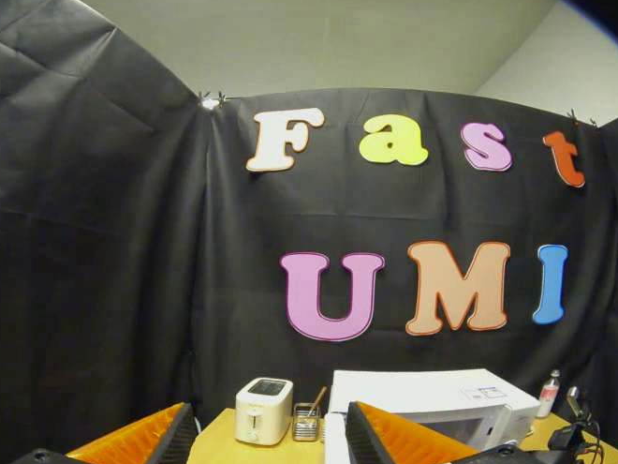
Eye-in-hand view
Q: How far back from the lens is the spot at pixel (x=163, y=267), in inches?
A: 31.9 in
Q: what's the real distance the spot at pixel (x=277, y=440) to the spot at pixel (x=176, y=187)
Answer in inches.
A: 35.8 in
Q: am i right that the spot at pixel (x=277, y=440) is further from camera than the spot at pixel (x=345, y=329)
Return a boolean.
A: false
